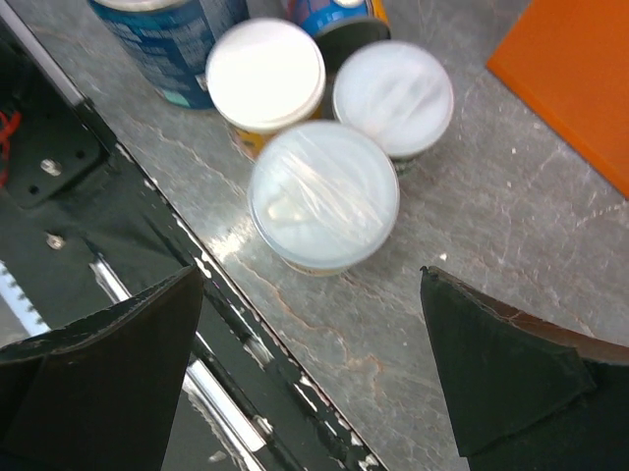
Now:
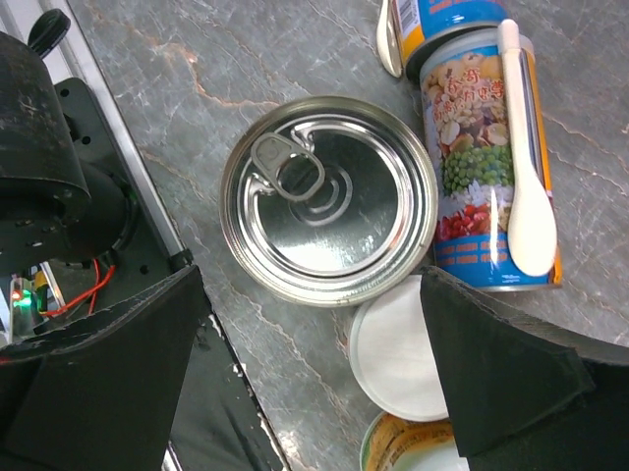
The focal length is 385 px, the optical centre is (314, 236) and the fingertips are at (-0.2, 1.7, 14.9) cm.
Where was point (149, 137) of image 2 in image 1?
[35, 13]
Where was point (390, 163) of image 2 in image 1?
out of view
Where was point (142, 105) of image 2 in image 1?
out of view
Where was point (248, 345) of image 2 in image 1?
[155, 163]
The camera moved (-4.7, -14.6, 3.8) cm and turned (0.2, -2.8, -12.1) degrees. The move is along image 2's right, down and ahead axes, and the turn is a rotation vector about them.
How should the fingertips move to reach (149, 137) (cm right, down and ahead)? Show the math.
In image 1: (35, 13)
Lens distortion: small
Corrected for the turn = (35, 13) rotated by (-0.2, 2.8, 12.1) degrees = (113, -28)
Parallax in y = -28 - 137 = -165 px
Pixels from centre = -28 - 236 = -264 px
Depth = (focal length * move down - pixels from centre * move ahead) / parallax = (385 * (-14.6) - (-264) * 3.8) / (-165) = (-5621 - (-1003.2)) / (-165) = -4617.8 / (-165) = 28.0 cm
Right of the camera = (x - centre x) * depth / focal length = (149 - 314) * 28.0 / 385 = -12.0 cm
Down from the camera = (y - centre y) * depth / focal length = (137 - 236) * 28.0 / 385 = -7.2 cm
From the fingertips = (right, down, depth) - fingertips = (-12.0, -7.2, 28.0) - (-0.2, 1.7, 14.9) = (-11.8, -8.9, 13.1) cm
Between the fingers? no
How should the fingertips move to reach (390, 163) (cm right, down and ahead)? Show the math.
In image 1: out of view, so can't triangulate
Depth ≈ 15.2 cm
Right of the camera = (x - centre x) * depth / focal length = (390 - 314) * 15.2 / 385 = 3.0 cm
Down from the camera = (y - centre y) * depth / focal length = (163 - 236) * 15.2 / 385 = -2.9 cm
From the fingertips = (right, down, depth) - fingertips = (3.0, -2.9, 15.2) - (-0.2, 1.7, 14.9) = (3.2, -4.6, 0.3) cm
Between the fingers? no
